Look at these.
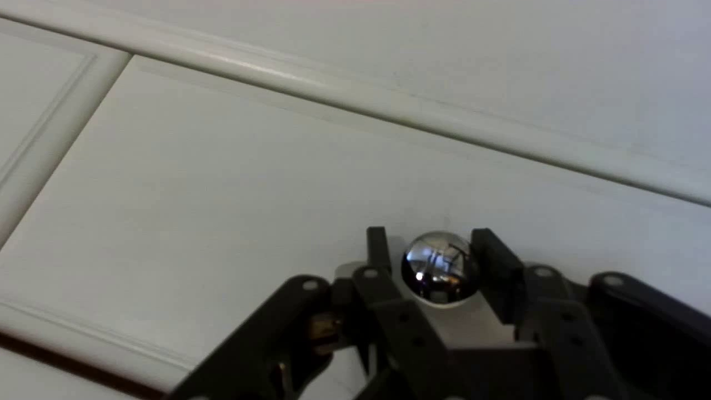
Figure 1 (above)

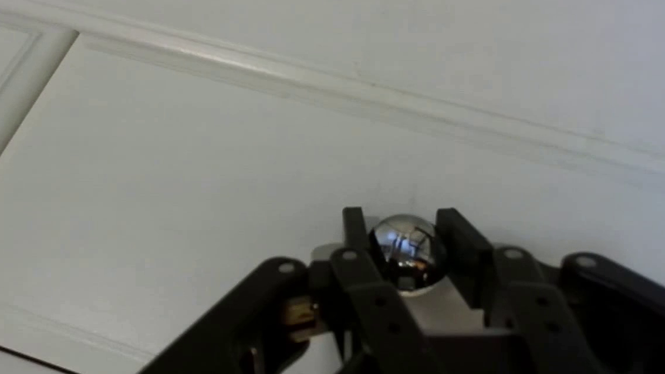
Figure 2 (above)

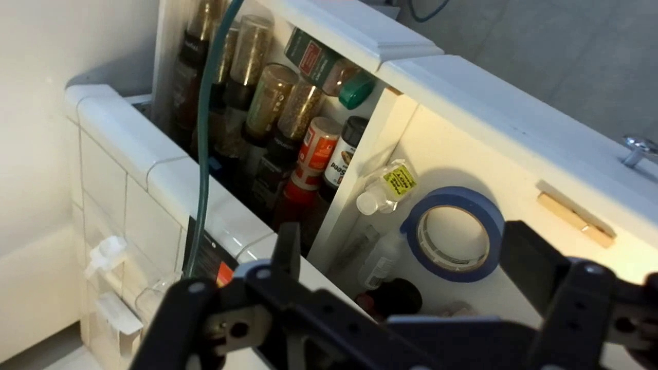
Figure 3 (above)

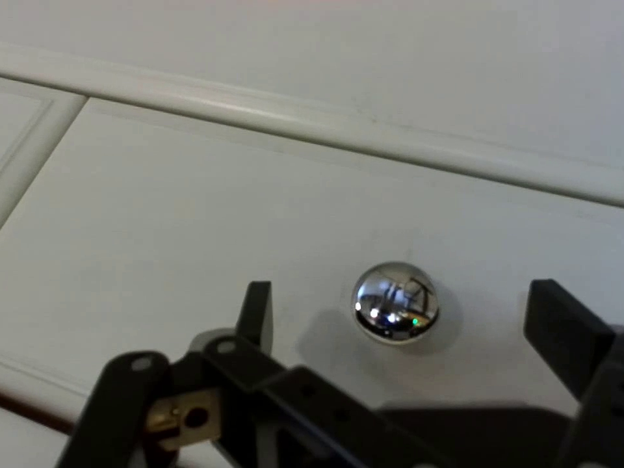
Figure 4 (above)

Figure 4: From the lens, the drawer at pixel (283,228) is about 20 cm away.
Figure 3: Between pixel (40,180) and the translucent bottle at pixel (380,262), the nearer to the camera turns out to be the translucent bottle at pixel (380,262).
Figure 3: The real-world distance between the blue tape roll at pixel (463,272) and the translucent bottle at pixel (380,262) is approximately 10 cm.
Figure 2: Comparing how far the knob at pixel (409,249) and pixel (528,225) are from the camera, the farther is pixel (528,225).
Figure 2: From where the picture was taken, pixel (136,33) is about 23 cm away.
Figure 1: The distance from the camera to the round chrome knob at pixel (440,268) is 16 cm.
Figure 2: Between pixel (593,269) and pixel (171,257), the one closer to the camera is pixel (593,269).
